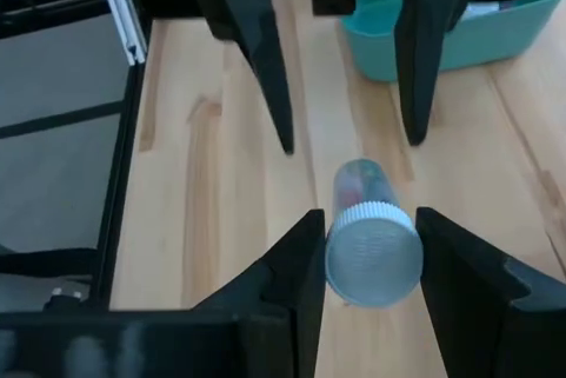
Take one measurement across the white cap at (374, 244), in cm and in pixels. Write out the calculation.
Physical size ~ 2.6 cm
Endpoints: (374, 201), (374, 306)
Size in pixels = 306 - 201 = 105 px
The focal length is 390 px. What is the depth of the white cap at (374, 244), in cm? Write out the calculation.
Distance = focal length * physical size / size in pixels = 390 * 2.6 / 105 = 9.7 cm
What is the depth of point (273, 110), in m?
0.14
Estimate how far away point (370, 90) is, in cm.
39.0
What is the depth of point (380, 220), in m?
0.09
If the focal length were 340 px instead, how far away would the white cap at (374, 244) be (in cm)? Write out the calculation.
Distance = focal length * physical size / size in pixels = 340 * 2.6 / 105 = 8.4 cm
